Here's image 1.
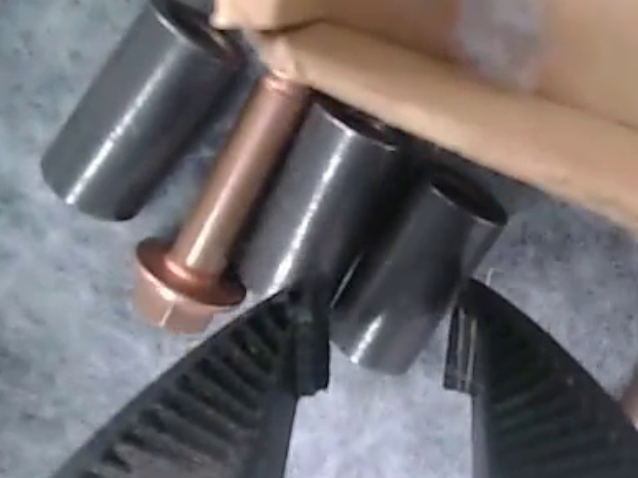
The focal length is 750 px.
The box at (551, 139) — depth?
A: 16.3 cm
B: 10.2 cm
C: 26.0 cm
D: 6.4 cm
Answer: B: 10.2 cm
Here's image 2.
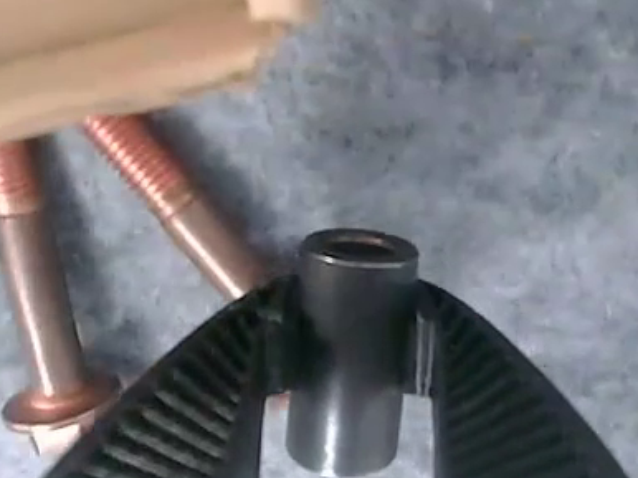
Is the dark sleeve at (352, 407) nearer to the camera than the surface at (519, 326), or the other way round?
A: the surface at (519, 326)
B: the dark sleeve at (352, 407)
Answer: B: the dark sleeve at (352, 407)
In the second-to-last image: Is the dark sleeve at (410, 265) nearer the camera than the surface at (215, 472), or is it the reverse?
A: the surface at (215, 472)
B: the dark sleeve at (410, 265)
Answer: A: the surface at (215, 472)
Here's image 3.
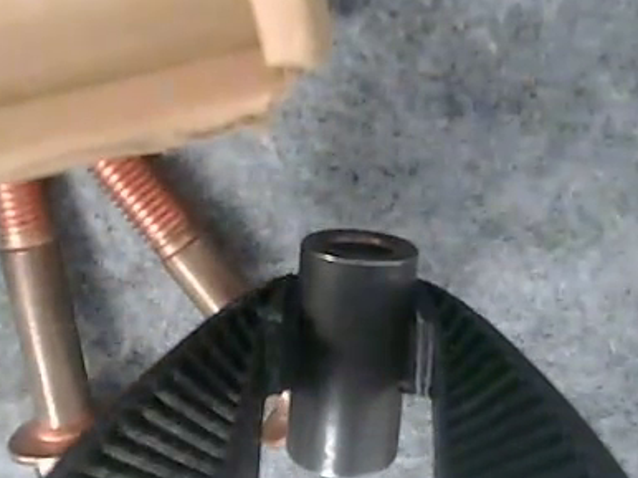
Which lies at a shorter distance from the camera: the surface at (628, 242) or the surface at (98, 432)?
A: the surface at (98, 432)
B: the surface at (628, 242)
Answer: A: the surface at (98, 432)
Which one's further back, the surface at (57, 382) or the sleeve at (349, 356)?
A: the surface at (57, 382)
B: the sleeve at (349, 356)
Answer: A: the surface at (57, 382)
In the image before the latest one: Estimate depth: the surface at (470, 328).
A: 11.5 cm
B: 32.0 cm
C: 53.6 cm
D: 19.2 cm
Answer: A: 11.5 cm
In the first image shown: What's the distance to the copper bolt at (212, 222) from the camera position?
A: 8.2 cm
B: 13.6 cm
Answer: B: 13.6 cm
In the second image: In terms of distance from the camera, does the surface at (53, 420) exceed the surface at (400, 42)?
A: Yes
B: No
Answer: A: Yes
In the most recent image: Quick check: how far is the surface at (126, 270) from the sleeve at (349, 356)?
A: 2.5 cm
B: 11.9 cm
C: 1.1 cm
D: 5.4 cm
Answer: D: 5.4 cm
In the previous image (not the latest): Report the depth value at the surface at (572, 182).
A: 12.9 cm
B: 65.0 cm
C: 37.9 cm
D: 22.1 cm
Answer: A: 12.9 cm
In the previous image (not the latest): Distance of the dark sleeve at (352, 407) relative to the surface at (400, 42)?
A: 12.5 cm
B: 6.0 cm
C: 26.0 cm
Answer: B: 6.0 cm
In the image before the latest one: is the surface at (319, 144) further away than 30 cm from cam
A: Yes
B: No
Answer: B: No
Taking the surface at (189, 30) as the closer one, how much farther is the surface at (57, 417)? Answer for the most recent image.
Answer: 2.2 cm.
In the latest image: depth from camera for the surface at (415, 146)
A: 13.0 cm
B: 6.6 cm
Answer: A: 13.0 cm
